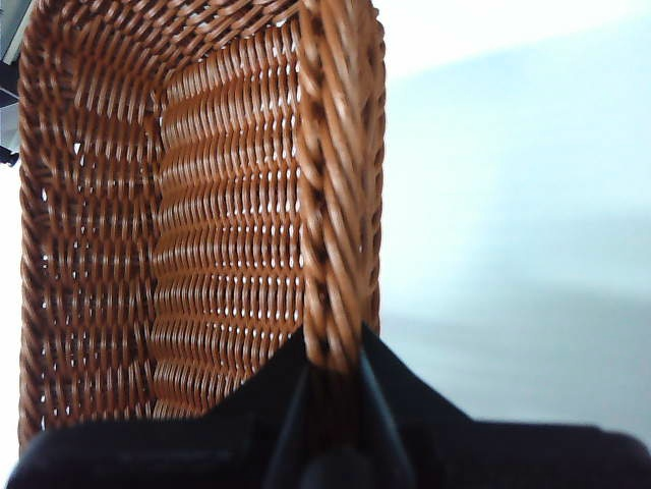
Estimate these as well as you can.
Is the surface at (433,408) at a shallower depth than the surface at (484,475)? True or false? False.
How far does the surface at (354,385) lie from the point of view of this shot? Around 10.8 cm.
From the camera's point of view, is the surface at (198,137) or the surface at (574,202) farther away? The surface at (574,202).
How far does the surface at (67,259) lie from the point of view of this shot? Around 21.9 cm.
So how far away from us is the surface at (486,325) in this picture? Around 27.2 cm.
Determine the distance from the surface at (67,259) to the surface at (484,475). Around 22.0 cm.
